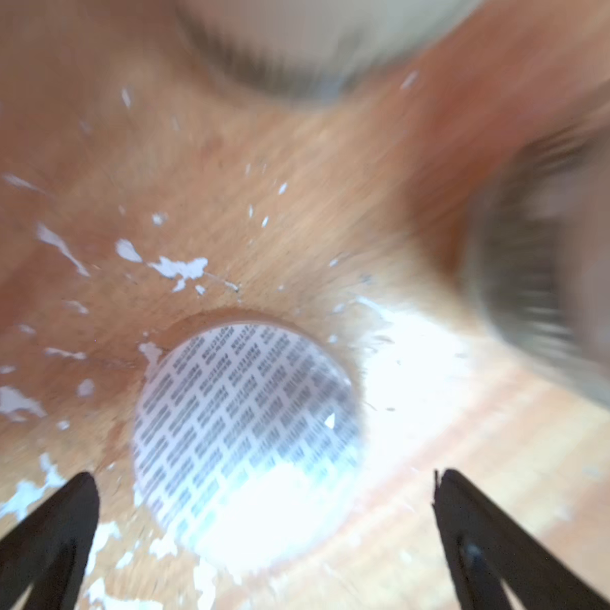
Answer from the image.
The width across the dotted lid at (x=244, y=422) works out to 8.6 cm.
